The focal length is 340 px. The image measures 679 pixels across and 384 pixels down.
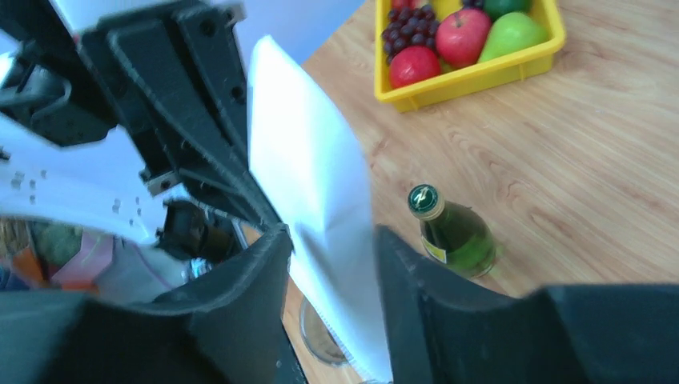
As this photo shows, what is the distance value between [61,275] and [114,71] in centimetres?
86.1

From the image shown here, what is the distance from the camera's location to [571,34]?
18.24 inches

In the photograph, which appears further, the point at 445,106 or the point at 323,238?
the point at 445,106

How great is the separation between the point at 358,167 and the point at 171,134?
0.112 m

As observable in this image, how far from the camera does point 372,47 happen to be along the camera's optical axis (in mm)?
659

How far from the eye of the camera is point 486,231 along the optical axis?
345 millimetres

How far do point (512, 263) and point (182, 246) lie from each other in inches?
17.93

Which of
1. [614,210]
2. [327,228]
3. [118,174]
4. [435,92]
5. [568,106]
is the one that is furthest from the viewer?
[118,174]

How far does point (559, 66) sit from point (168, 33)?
1.599ft

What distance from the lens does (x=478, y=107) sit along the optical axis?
1.617 ft

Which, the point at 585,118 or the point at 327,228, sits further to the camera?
the point at 585,118

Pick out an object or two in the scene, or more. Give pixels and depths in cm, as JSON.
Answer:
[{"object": "filter", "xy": [312, 183], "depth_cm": 12.4}]

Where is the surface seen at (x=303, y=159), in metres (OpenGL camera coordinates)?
(-0.012, 0.011, -0.125)

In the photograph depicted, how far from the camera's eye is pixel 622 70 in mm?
412

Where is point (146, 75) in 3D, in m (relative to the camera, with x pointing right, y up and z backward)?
(-0.083, 0.050, -0.149)

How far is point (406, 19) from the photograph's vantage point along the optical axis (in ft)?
1.826

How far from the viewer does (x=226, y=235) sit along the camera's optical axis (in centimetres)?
62.0

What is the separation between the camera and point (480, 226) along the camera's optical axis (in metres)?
0.331
